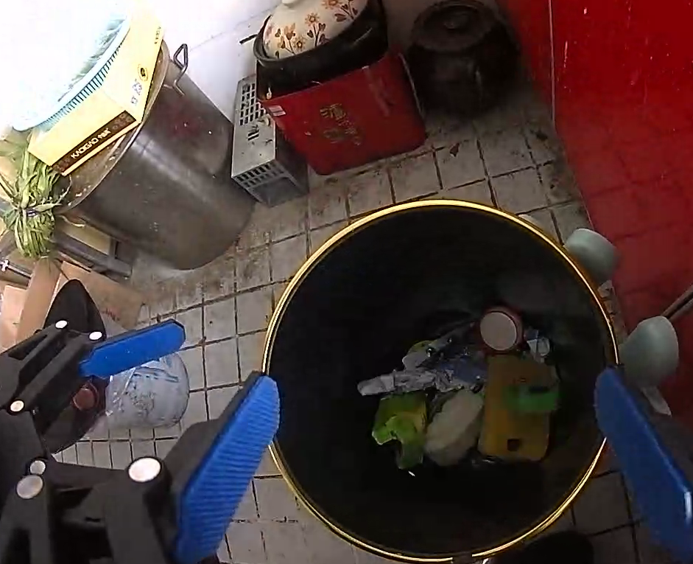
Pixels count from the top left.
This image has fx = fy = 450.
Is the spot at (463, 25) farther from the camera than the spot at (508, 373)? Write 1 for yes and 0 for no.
1
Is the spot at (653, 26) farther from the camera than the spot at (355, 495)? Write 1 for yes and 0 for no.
0
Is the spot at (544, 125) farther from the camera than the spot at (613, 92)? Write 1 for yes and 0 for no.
1
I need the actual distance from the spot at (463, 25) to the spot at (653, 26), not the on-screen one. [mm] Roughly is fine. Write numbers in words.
six hundred nine millimetres
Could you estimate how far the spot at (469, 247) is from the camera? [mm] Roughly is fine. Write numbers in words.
three hundred fifty-four millimetres
